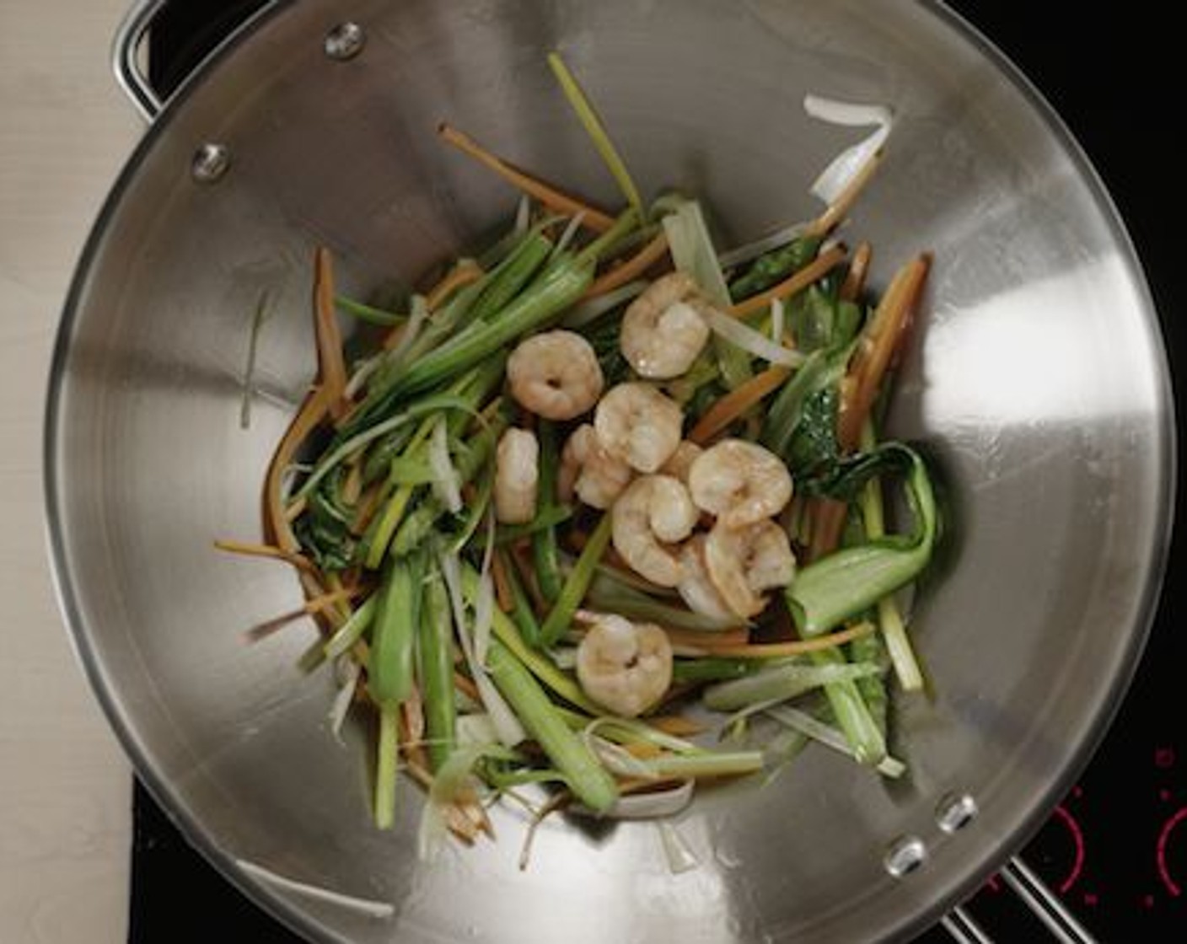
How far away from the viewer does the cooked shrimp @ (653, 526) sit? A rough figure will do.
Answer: Its depth is about 83 centimetres.
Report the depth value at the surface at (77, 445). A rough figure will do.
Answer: The depth is 78 centimetres.
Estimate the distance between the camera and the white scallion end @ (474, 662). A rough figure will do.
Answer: Looks like 84 centimetres.
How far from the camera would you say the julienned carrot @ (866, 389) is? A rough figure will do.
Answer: The camera is 85 centimetres from the julienned carrot @ (866, 389).
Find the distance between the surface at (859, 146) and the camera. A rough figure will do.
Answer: Its depth is about 84 centimetres.
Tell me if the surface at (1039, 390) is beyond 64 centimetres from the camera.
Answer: Yes.
